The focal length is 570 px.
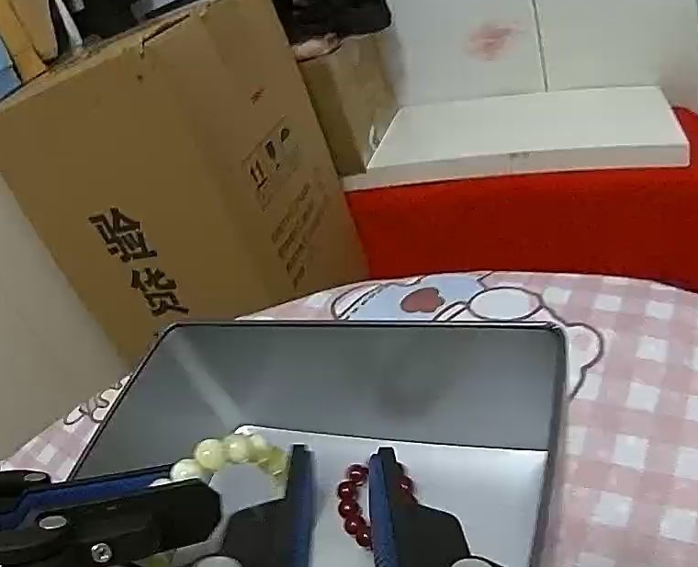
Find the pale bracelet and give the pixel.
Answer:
(237, 450)

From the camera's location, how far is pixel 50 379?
96.0 cm

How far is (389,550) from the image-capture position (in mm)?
86

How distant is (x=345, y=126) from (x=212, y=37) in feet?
1.264

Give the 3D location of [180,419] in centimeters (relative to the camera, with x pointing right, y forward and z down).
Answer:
(-6.6, 21.1, 5.2)

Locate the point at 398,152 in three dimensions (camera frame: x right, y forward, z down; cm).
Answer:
(10.1, 114.5, -26.9)

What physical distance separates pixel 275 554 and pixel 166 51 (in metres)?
0.680

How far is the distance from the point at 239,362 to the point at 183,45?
590mm

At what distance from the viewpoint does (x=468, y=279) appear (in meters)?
0.276

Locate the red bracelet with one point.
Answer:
[352,505]

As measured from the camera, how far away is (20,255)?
2.963 feet

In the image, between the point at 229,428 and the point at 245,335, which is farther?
the point at 229,428

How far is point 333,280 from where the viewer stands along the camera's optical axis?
102.0 cm

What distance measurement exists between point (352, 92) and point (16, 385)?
2.745 feet

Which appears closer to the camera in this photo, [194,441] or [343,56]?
[194,441]

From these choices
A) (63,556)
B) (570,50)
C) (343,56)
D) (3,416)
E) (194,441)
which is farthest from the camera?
(570,50)

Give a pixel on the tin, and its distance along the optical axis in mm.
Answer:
(338, 368), 195 mm

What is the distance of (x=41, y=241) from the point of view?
0.943 meters

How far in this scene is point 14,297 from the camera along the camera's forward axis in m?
0.890

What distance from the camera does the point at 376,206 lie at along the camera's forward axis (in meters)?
1.106
